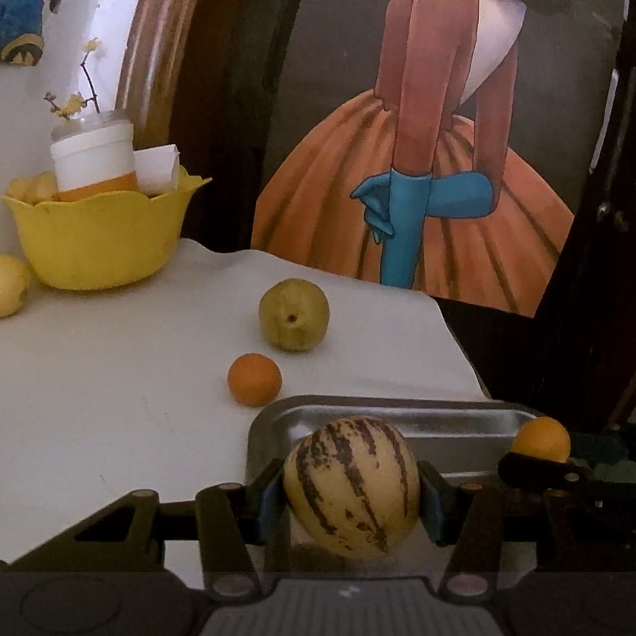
Pulled directly away from the camera, would the small orange fruit seen at [252, 377] lead the way ahead of the striped pepino melon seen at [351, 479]?
Answer: Yes.
Once the image is turned upside down by a half-turn rotation, is the small orange fruit seen at [252, 377] on the left or right of the striped pepino melon?
Answer: Right.
Is `depth(the striped pepino melon) - depth(the pear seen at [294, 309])` positive or negative?
Answer: Negative.
Scanning the image like a line of English text, which would you come to first, the striped pepino melon or the small orange fruit seen at [252, 377]?
Answer: The small orange fruit.
